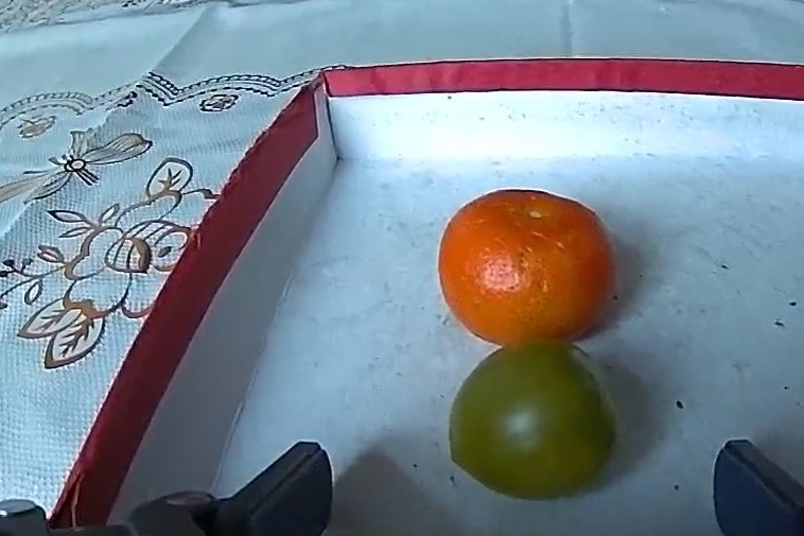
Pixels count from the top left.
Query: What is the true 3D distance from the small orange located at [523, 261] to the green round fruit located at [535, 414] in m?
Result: 0.045
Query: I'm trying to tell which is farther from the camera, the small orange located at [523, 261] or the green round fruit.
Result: small orange
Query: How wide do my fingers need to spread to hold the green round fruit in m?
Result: 0.033
